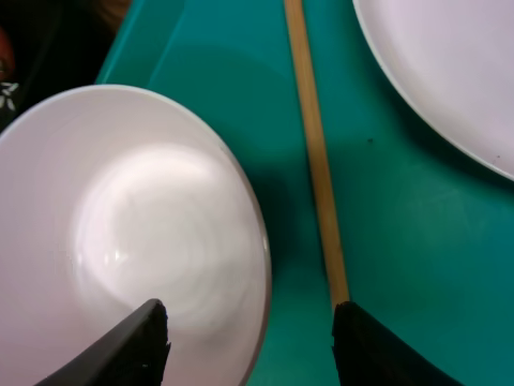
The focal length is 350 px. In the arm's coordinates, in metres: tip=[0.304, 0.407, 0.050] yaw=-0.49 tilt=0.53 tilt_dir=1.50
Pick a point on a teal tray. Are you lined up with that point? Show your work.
Teal tray: at (470, 256)
Spot straight below the gripper: (252, 315)
Gap right in the image ~ 0.071 m
Gap up in the image ~ 0.013 m
Image right, in the arm's axes = (cos(yaw), sin(yaw)) = (cos(-0.49), sin(-0.49)) = (0.882, -0.471)
Image up, in the arm's axes = (-sin(yaw), cos(yaw)) = (0.471, 0.882)
Move = gap right * image right + gap up * image up = 0.071 * (0.882, -0.471) + 0.013 * (0.471, 0.882) = (0.069, -0.022) m
New position = tip + move = (0.304, 0.407) + (0.069, -0.022) = (0.373, 0.385) m
Distance to move = sqrt(0.069**2 + (-0.022)**2) = 0.072 m
Lined up (within 0.02 m)? 0.072 >= 0.02, so no
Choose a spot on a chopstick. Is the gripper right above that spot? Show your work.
Chopstick: at (332, 250)
Spot straight below the gripper: (252, 315)
Gap right in the image ~ 0.022 m
Gap up in the image ~ 0.014 m
Image right, in the arm's axes = (cos(yaw), sin(yaw)) = (cos(-0.49), sin(-0.49)) = (0.882, -0.471)
Image up, in the arm's axes = (-sin(yaw), cos(yaw)) = (0.471, 0.882)
Move = gap right * image right + gap up * image up = 0.022 * (0.882, -0.471) + 0.014 * (0.471, 0.882) = (0.026, 0.002) m
New position = tip + move = (0.304, 0.407) + (0.026, 0.002) = (0.330, 0.409) m
Distance to move = sqrt(0.026**2 + 0.002**2) = 0.026 m
Lined up (within 0.02 m)? 0.026 >= 0.02, so no
